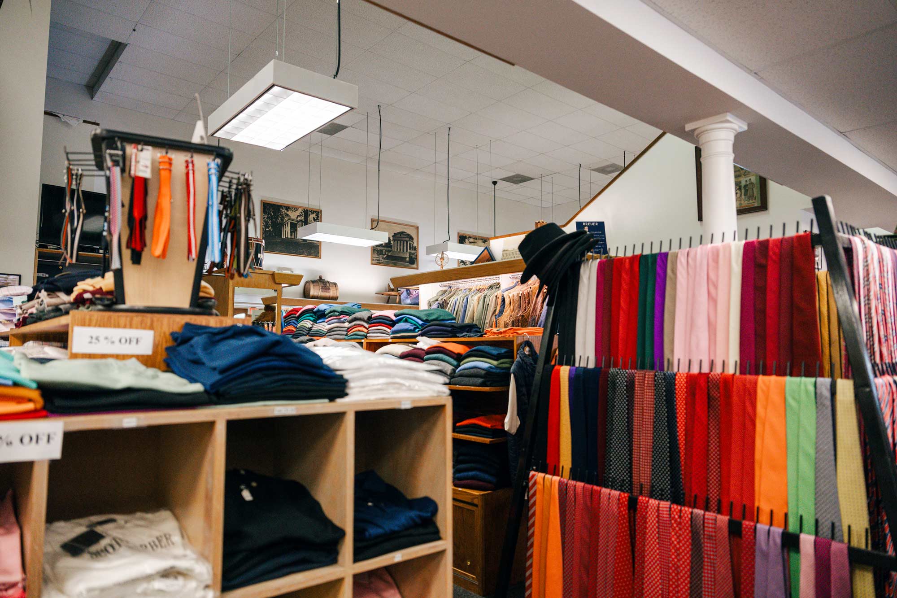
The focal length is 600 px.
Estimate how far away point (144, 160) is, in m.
1.442
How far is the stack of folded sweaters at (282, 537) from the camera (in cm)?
134.9
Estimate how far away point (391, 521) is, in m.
1.559
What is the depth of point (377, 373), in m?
1.583
